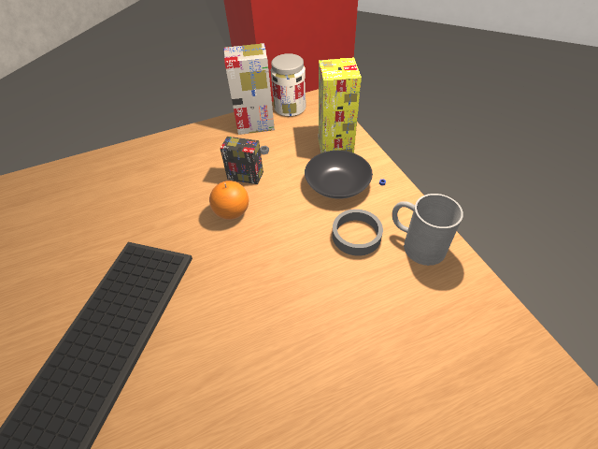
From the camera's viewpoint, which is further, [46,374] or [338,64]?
[338,64]

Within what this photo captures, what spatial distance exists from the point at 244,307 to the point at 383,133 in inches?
68.14

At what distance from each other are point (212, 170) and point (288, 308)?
15.05 inches

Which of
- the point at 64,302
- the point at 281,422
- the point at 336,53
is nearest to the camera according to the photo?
the point at 281,422

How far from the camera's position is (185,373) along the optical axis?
22.46 inches

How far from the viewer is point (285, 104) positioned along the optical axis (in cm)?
94.3

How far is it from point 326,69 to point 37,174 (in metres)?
0.681

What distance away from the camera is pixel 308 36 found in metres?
2.100

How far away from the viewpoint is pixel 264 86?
0.849 m

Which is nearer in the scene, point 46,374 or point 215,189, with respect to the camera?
point 46,374

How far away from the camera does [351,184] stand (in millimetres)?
806

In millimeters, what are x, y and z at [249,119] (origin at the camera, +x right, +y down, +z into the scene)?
(-116, -248, 906)

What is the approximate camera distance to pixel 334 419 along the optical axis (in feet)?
1.719

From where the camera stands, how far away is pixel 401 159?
1997 millimetres

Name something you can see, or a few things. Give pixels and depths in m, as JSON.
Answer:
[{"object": "mug", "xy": [425, 236], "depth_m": 0.623}, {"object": "keyboard", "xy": [96, 354], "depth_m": 0.577}, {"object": "box", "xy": [242, 160], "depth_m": 0.777}]

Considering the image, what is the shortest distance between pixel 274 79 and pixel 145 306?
58.5 centimetres

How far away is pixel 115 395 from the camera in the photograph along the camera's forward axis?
0.543m

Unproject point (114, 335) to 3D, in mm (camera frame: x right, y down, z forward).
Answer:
(-286, 171, 595)
